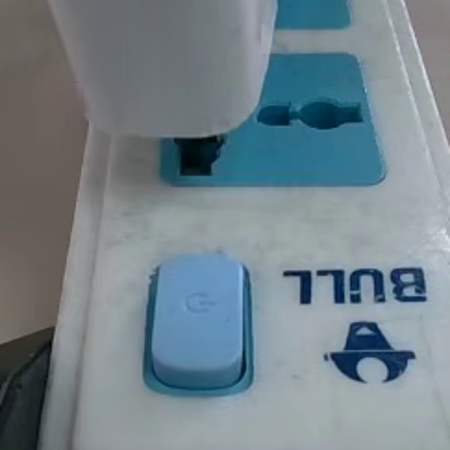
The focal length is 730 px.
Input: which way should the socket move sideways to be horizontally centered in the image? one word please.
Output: left
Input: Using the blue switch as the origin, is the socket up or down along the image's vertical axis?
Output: up
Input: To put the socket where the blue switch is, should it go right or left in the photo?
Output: left
